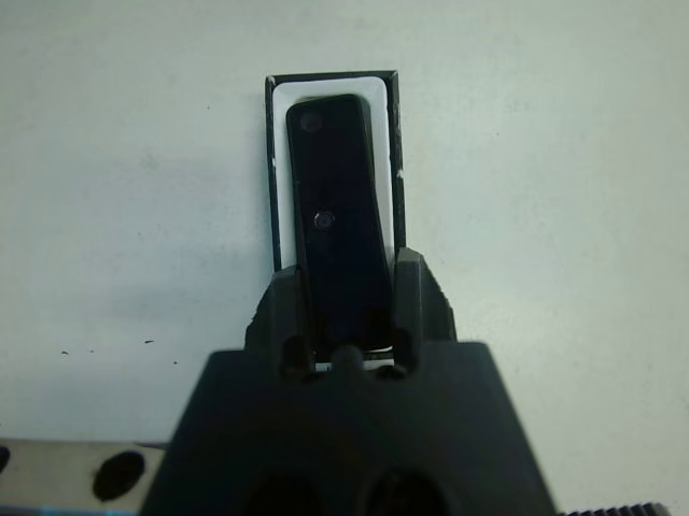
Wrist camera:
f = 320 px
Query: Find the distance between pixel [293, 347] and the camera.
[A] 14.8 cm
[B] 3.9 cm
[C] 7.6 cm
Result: [C]
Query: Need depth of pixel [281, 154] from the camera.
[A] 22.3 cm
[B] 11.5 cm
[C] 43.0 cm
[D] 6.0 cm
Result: [B]
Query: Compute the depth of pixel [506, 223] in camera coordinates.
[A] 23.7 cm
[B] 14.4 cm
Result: [B]
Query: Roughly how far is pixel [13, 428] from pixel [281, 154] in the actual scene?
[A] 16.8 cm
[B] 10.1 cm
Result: [A]
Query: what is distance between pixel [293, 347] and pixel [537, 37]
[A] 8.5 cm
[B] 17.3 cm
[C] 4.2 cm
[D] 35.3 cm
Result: [B]
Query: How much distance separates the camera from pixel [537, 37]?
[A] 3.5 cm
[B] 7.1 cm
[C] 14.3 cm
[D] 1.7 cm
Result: [C]
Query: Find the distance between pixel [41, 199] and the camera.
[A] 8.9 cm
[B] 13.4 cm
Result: [B]
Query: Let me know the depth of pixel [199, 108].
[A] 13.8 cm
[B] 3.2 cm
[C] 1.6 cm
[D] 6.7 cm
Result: [A]
